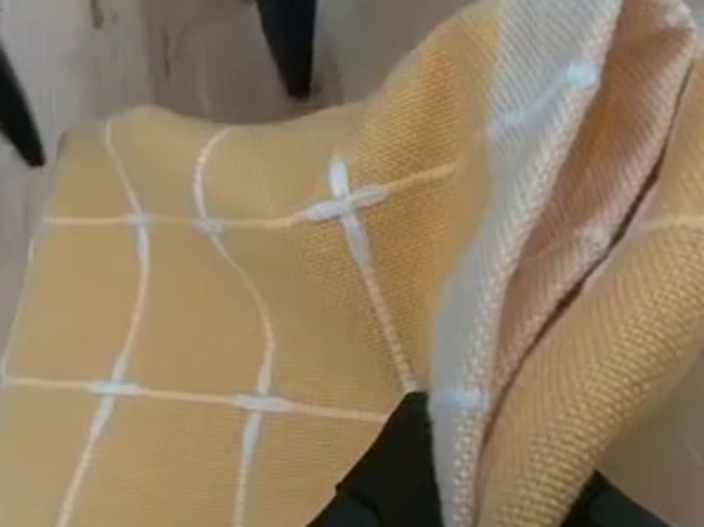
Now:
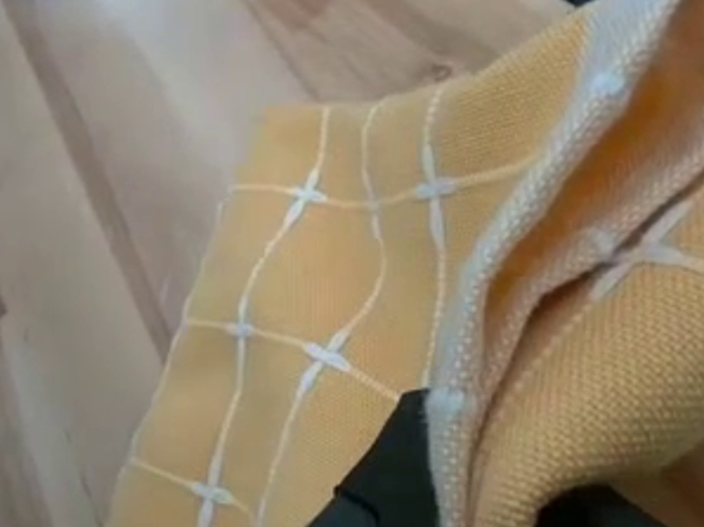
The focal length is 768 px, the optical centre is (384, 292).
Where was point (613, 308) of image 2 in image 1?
moved
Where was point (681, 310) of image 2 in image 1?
moved
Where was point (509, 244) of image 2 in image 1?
moved
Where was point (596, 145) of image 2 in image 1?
moved
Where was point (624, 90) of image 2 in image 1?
moved
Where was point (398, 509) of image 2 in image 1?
on the gripper
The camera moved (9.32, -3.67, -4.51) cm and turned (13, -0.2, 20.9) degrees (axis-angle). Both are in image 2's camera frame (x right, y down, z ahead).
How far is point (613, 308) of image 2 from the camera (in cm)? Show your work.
Same point in image 1: it moved, so can't triangulate
Depth by eye ≈ 7.2 cm
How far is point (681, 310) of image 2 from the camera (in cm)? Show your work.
Same point in image 1: it moved, so can't triangulate
Depth by eye ≈ 7.0 cm
